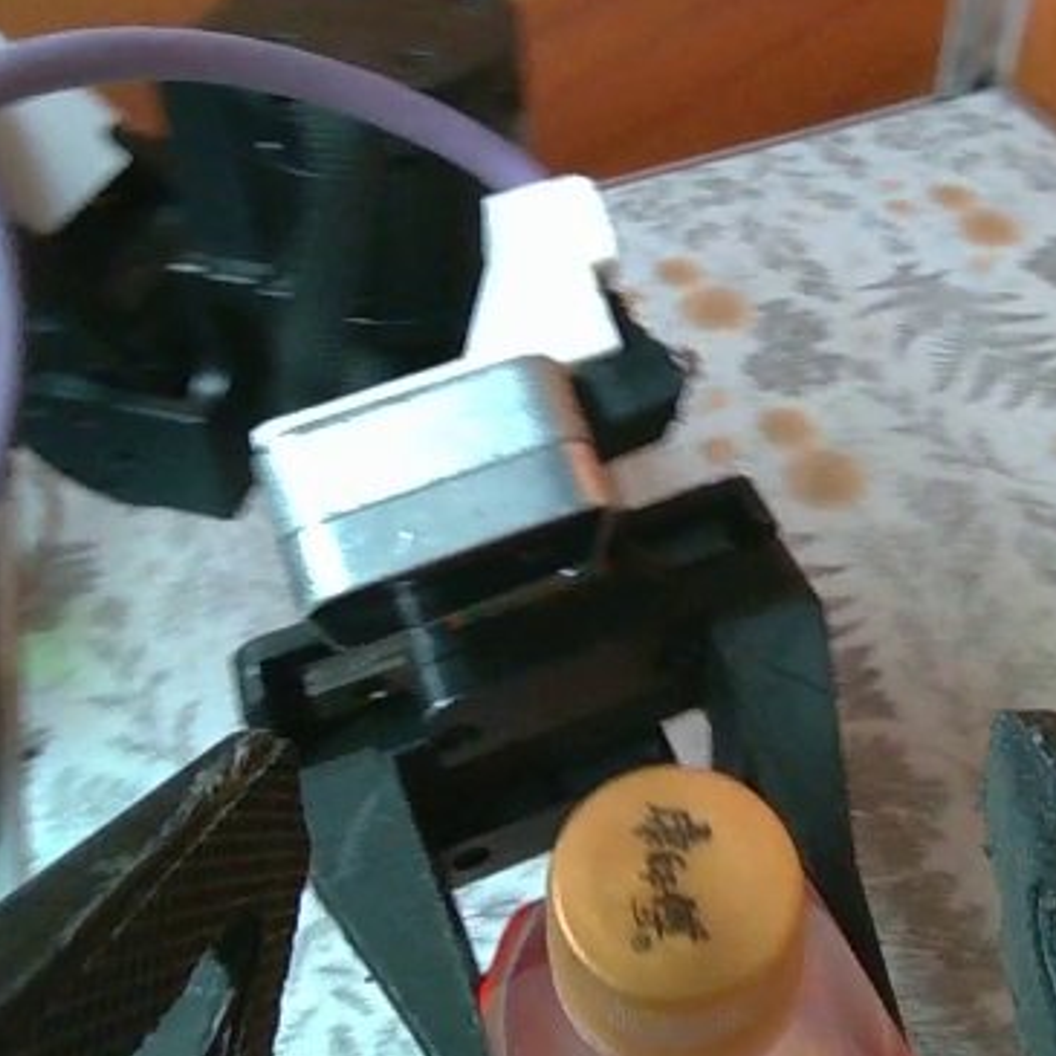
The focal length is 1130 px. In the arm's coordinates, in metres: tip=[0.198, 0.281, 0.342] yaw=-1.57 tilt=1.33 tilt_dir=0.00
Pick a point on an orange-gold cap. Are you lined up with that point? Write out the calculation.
Orange-gold cap: pixel (672, 869)
Going straight down, the gripper lands at: (648, 947)
Error right in the picture ≈ 0.002 m
Error up in the picture ≈ 0.009 m
Picture right, in the arm's axes = (cos(yaw), sin(yaw)) = (cos(-1.57), sin(-1.57)) = (0.001, -1.000)
Picture up, in the arm's axes = (-sin(yaw), cos(yaw)) = (1.000, 0.001)
Move = error right · picture right + error up · picture up = 0.002 · (0.001, -1.000) + 0.009 · (1.000, 0.001) = (0.009, -0.002) m
New position = tip + move = (0.198, 0.281) + (0.009, -0.002) = (0.207, 0.279) m
Distance to move = √(0.009² + (-0.002)²) = 0.009 m
Lined up (within 0.02 m)? 0.009 < 0.02, so yes
